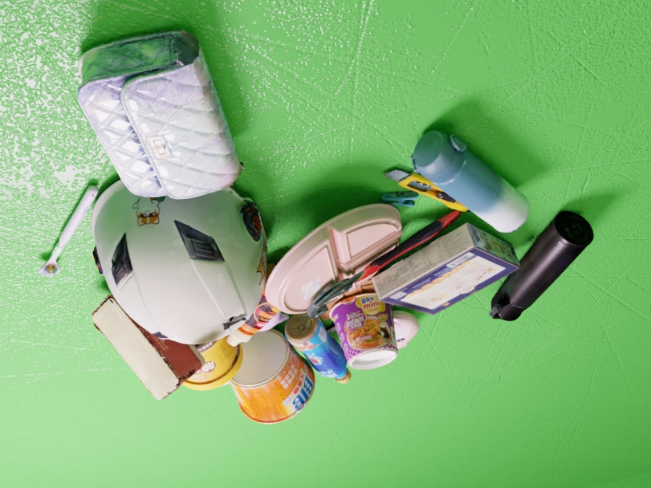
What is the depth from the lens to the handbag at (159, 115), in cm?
79.9
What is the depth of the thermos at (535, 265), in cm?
122.8
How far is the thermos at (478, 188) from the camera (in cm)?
99.6
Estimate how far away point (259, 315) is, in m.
1.105
